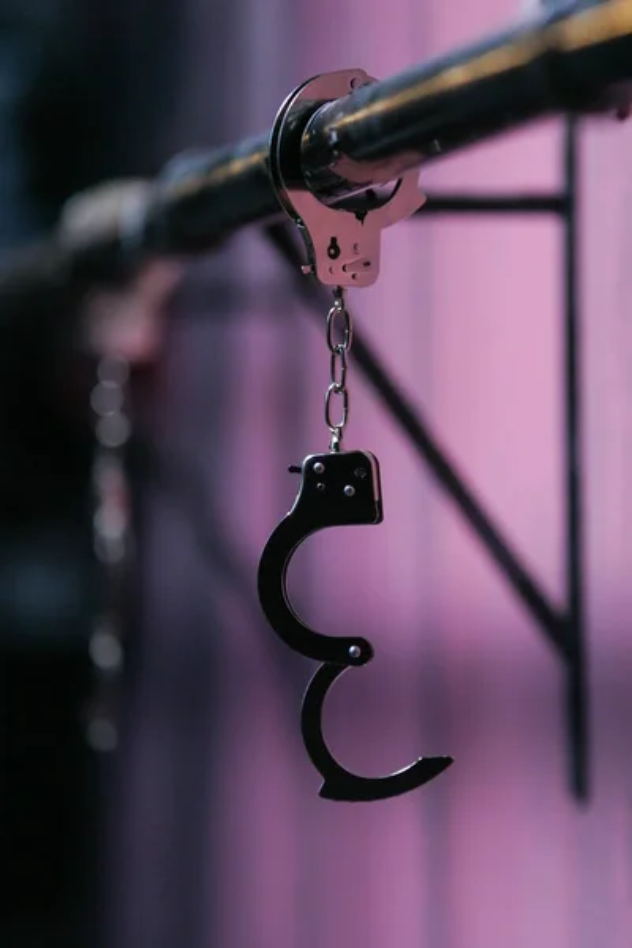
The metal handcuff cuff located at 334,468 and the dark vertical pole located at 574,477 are 40 centimeters apart.
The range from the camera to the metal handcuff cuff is 97 centimeters.
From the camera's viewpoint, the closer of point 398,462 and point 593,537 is point 593,537.
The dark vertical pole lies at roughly 134 centimeters from the camera.
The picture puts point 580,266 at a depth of 136 centimeters.
